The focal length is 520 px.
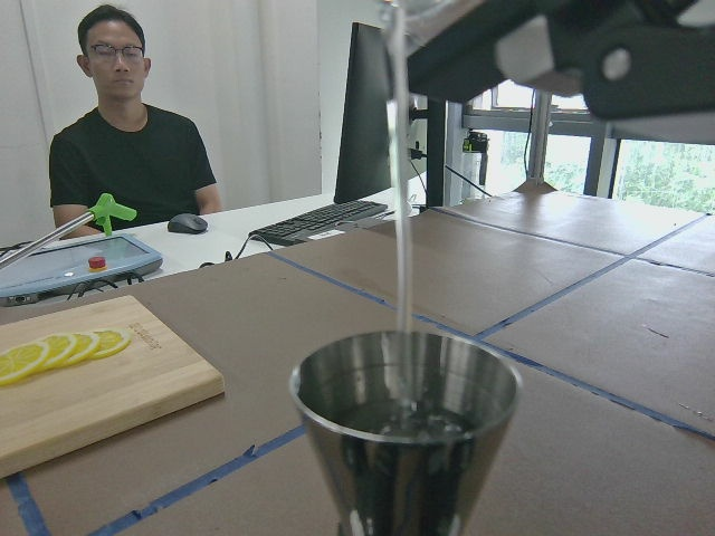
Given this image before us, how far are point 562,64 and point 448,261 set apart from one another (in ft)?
2.258

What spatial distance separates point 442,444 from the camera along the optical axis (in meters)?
0.155

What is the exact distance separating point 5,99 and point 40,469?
2276mm

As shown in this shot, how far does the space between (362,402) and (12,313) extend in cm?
55.1

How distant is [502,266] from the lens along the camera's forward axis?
2.493 ft

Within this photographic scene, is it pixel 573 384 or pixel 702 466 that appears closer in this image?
pixel 702 466

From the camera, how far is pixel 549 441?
388mm

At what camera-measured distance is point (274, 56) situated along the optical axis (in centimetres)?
243.3

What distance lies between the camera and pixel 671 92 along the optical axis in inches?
3.27

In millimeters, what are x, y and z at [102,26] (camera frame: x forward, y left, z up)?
(1479, 732, 700)

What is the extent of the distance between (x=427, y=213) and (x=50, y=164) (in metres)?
1.166

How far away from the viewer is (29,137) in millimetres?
2187

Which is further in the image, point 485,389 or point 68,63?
point 68,63

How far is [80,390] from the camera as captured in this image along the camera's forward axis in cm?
42.1

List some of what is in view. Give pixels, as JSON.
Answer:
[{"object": "jigger", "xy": [404, 434]}]

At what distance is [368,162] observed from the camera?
103.5 centimetres

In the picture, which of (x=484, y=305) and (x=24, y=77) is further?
(x=24, y=77)

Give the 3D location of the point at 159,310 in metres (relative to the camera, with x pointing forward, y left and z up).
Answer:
(0.610, 0.234, -0.047)
